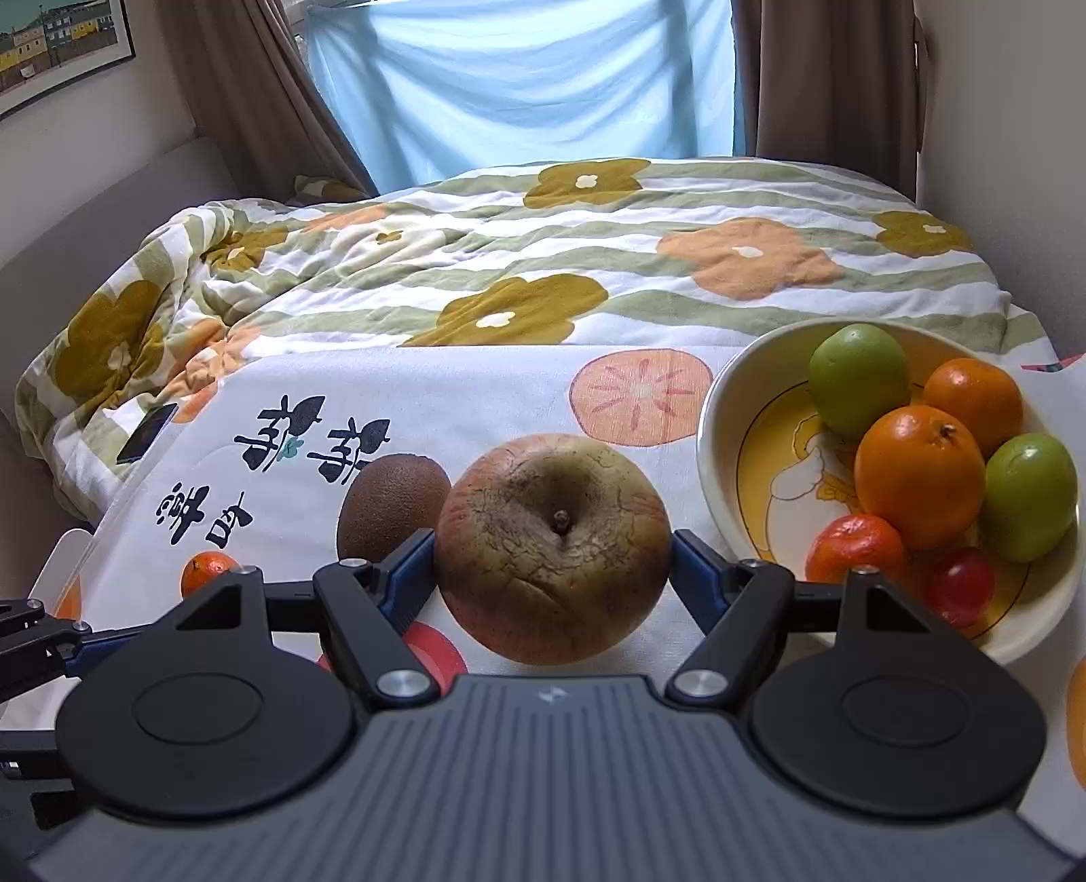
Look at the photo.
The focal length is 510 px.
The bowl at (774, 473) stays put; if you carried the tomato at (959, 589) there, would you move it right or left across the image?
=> left
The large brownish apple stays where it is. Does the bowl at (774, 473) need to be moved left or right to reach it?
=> left
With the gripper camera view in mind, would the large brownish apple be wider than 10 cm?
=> Nope.
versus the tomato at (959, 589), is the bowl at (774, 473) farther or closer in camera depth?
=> farther
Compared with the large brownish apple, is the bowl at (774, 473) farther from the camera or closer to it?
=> farther
